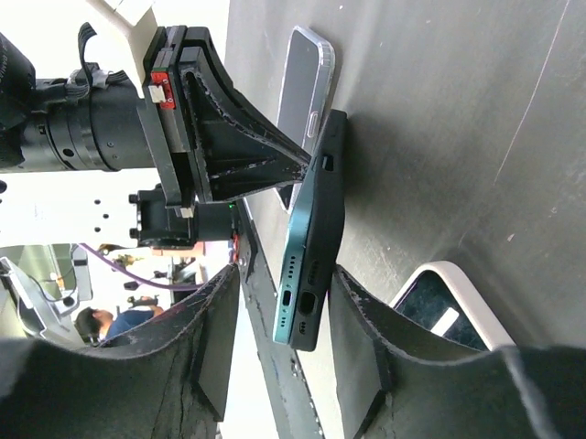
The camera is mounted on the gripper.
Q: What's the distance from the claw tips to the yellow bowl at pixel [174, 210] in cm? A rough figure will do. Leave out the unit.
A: not found
Q: Give a pixel on a white-rimmed handset, and its distance along the optical axis in cm.
A: [448, 316], 15 cm
